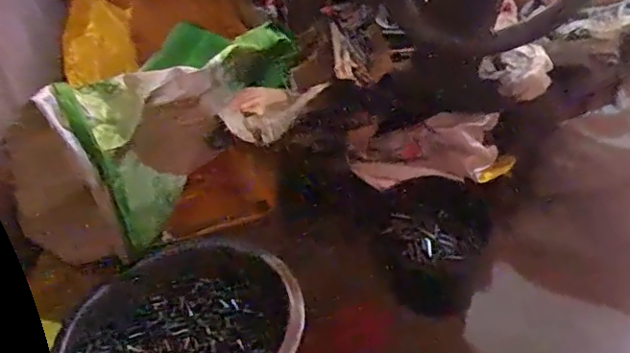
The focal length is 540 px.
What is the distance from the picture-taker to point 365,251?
1141 millimetres

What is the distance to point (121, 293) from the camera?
3.166 feet

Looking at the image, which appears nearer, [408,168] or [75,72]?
[408,168]

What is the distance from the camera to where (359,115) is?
1057mm

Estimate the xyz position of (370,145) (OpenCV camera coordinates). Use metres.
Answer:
(0.110, -0.062, 1.084)

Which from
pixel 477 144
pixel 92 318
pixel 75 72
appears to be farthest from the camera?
pixel 75 72

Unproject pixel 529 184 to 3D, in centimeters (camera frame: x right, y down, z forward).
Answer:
(43.1, 1.6, 109.0)

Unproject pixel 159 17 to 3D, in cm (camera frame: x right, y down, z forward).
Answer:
(-36.9, -37.9, 129.1)

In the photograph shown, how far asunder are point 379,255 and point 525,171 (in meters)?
0.340

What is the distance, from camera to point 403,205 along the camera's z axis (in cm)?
111.2

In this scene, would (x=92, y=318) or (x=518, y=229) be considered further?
(x=518, y=229)

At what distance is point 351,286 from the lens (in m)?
1.151

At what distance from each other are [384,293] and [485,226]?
24.8cm

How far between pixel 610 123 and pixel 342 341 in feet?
2.234

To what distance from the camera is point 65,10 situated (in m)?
1.234

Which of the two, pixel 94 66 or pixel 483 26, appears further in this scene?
pixel 94 66

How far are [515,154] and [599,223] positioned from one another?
22.4 cm

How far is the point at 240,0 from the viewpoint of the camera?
130.1cm

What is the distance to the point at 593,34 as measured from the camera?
99.3 centimetres

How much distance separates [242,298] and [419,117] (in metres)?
0.478

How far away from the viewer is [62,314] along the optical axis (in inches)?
36.68

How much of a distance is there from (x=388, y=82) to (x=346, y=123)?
117 millimetres

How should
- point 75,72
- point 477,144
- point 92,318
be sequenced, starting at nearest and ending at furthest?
point 92,318 < point 477,144 < point 75,72
